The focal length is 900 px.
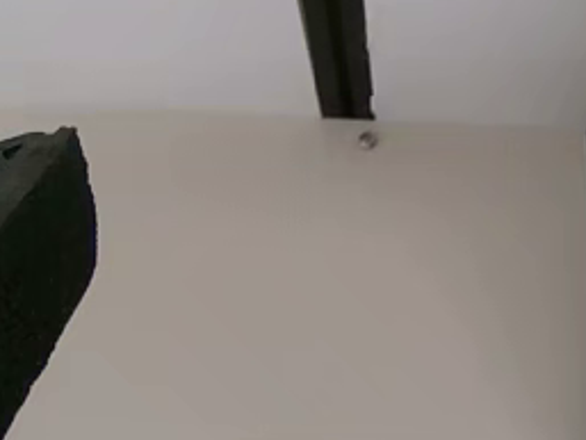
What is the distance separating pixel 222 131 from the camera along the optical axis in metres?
0.67

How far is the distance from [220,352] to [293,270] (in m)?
0.07

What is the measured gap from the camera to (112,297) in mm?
616

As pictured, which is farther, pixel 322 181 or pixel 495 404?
pixel 322 181

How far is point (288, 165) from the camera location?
0.65 metres

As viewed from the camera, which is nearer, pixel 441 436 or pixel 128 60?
pixel 441 436

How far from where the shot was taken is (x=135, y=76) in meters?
0.66

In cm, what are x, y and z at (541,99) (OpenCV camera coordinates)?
(17.2, -8.3, 60.3)

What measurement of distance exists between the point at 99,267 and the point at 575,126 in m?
0.34

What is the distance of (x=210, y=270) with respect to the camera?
0.62m

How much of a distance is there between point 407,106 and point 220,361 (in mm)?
213

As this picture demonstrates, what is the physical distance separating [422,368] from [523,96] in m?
0.20

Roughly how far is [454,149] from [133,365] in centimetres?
25.4

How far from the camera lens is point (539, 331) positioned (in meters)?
0.56

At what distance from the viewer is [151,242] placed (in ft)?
2.08

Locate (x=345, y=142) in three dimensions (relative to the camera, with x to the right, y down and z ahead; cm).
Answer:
(3.8, -5.6, 65.0)

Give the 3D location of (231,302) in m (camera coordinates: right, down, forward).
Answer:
(-0.037, 0.051, 0.603)

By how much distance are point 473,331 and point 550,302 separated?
5.4 centimetres

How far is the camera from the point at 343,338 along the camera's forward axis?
579mm

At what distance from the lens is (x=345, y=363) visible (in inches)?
22.44
